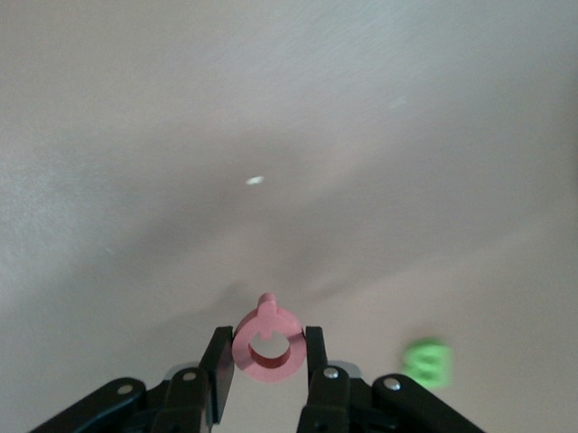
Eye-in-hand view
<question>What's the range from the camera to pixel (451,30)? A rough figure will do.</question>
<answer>Maybe 0.17m.</answer>
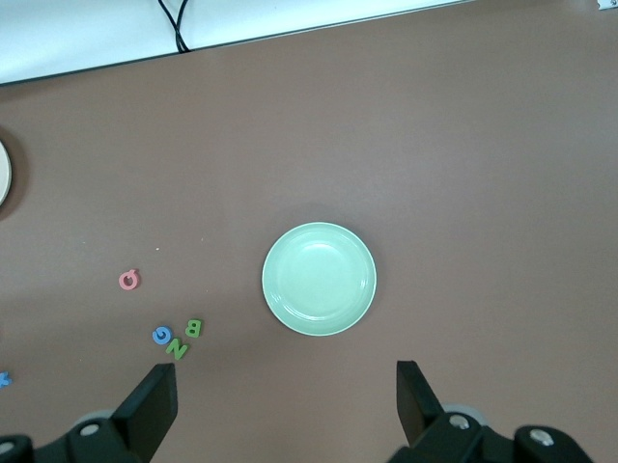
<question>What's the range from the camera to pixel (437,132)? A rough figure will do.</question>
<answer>Maybe 0.67m.</answer>
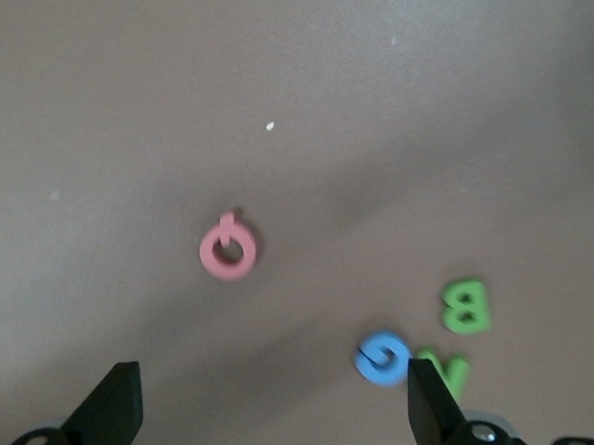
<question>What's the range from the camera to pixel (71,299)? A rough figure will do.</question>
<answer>Maybe 0.28m.</answer>
